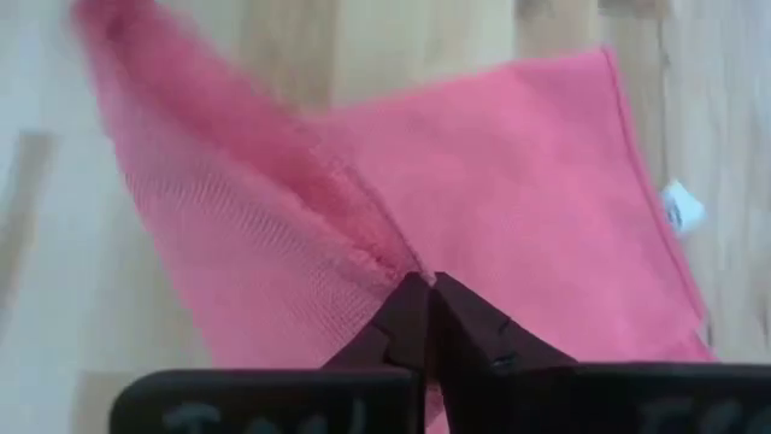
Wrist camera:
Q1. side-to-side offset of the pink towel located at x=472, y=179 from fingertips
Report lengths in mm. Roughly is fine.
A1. 28 right

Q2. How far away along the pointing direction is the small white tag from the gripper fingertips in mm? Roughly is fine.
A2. 77

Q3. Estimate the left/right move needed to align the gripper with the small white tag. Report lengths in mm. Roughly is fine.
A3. 132 right

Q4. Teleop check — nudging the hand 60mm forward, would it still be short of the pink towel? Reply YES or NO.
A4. YES

